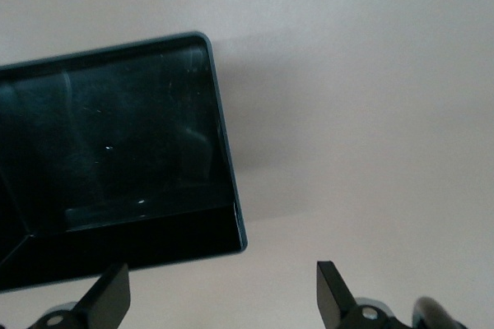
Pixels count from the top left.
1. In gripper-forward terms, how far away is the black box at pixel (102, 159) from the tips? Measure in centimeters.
26.9 cm ahead.
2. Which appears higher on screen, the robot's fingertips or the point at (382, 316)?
The robot's fingertips are higher in the frame.
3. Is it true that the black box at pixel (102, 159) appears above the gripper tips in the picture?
Yes.
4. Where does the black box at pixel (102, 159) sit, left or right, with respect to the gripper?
Going by the photo, left.
